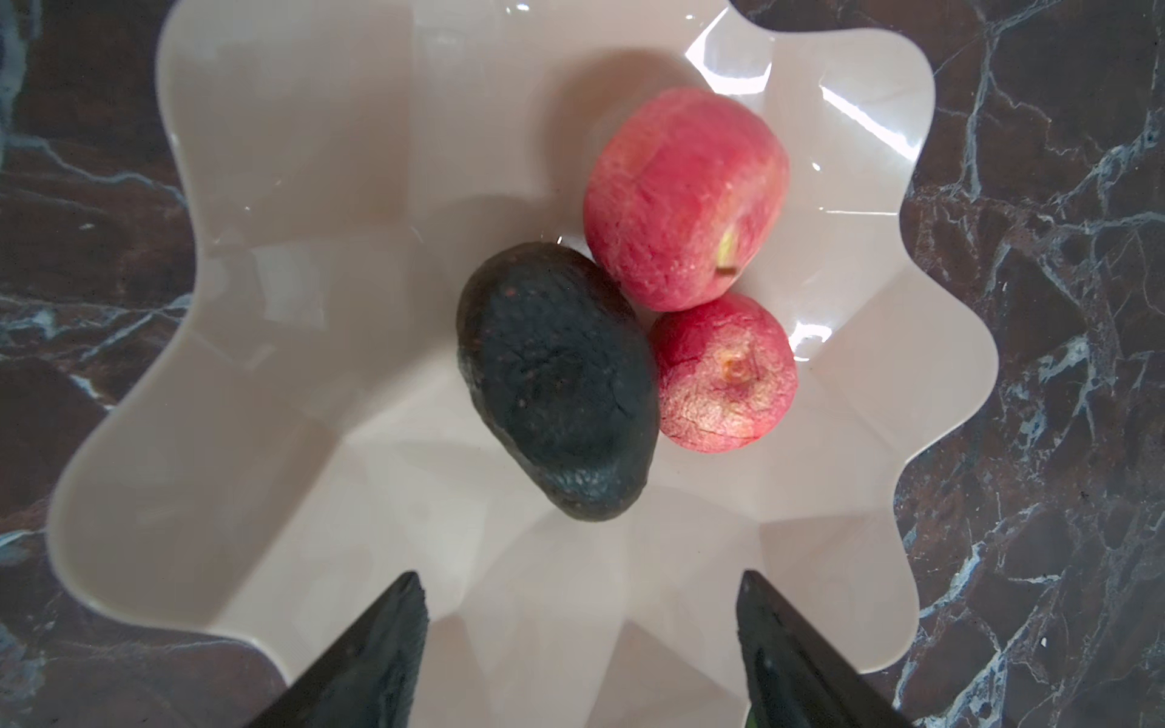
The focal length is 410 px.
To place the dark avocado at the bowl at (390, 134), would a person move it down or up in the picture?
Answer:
up
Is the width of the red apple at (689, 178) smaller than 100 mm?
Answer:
Yes.
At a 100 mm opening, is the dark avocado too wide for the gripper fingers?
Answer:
No.
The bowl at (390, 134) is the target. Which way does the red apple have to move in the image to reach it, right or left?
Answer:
left
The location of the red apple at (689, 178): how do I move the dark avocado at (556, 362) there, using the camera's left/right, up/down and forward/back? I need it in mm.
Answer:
right by 35 / up by 44 / back by 6
